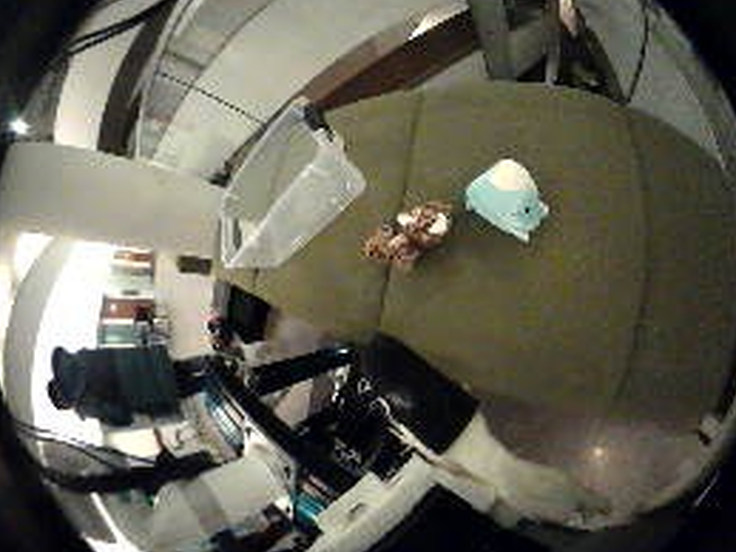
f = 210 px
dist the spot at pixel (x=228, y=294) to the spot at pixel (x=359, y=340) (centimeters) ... 157
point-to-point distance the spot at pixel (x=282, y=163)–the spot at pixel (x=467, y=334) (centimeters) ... 72
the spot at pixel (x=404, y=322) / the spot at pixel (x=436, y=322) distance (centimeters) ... 7
